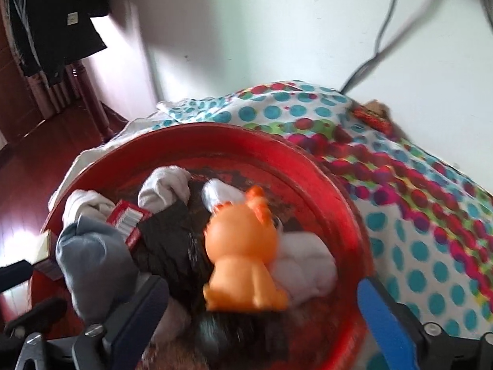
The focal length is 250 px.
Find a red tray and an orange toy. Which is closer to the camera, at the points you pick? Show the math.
Red tray: at (247, 166), depth: about 28.2 cm
Orange toy: at (240, 234), depth: about 14.4 cm
Depths: 14.4 < 28.2
Closer: orange toy
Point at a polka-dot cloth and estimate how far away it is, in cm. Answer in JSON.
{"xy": [450, 252], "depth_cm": 21.5}
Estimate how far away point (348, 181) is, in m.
0.271
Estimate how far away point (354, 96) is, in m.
0.354
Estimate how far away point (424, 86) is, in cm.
25.8
